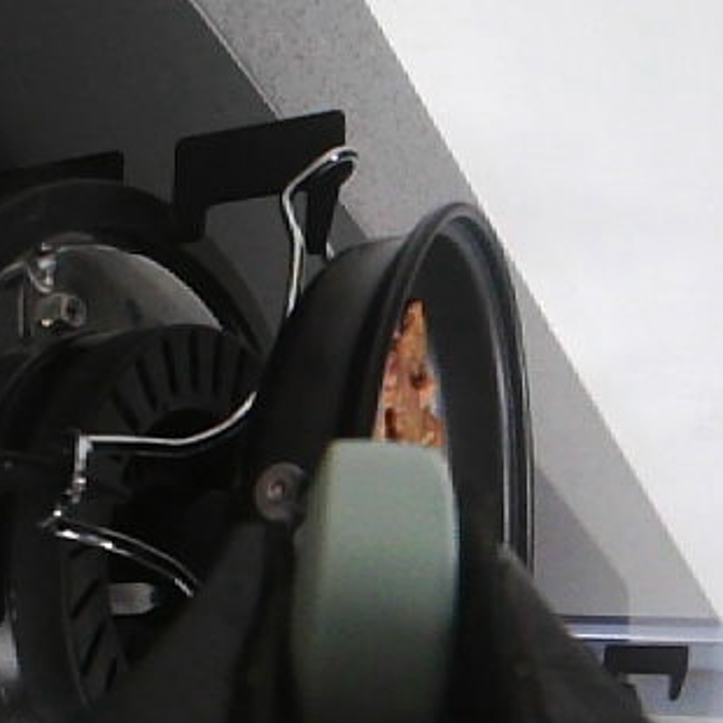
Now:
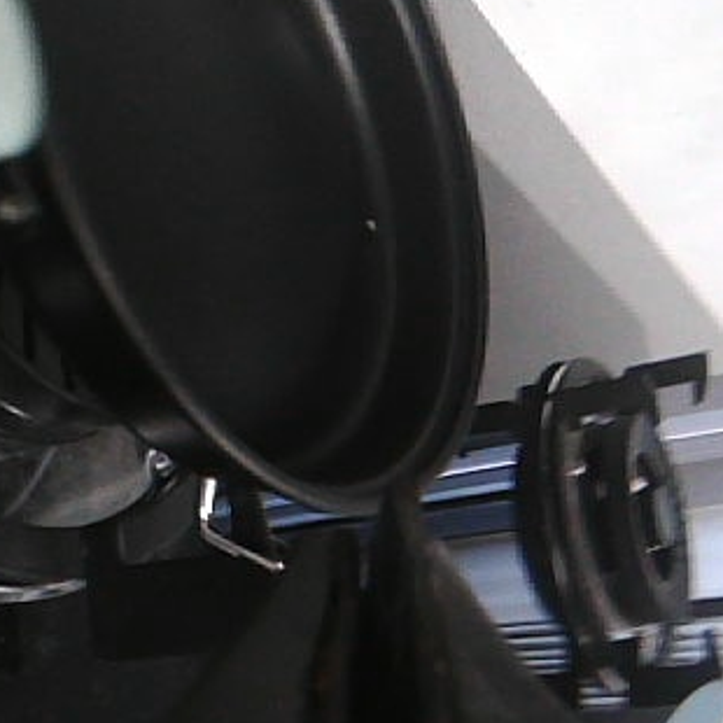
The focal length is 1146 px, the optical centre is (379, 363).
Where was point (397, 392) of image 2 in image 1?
out of view
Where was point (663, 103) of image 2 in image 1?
[680, 387]
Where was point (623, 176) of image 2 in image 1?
[629, 437]
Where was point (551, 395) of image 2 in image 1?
hidden
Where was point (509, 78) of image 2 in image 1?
[543, 348]
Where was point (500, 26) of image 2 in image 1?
[542, 301]
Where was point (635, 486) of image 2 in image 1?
out of view
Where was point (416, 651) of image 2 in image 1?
on the gripper
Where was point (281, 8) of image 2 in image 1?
hidden
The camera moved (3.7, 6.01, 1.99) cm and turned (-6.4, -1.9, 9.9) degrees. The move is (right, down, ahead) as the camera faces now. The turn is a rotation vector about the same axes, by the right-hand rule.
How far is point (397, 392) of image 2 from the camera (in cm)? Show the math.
In image 1: out of view, so can't triangulate
Depth by eye: about 27.3 cm
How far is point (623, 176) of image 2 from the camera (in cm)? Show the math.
In image 1: (629, 437)
Lens distortion: small
With the camera's turn undone = (629, 437) rotated by (6.4, 1.9, -9.9) degrees = (667, 262)
Disparity in y = 262 - 176 = 86 px
Pixels from centre = 262 - 363 = -101 px
Depth = (focal length * move down - pixels from centre * move ahead) / disparity = (1146 * 6.01 - (-101) * 1.99) / 86 = (6887.46 - (-200.99)) / 86 = 7088.45 / 86 = 82.4 cm
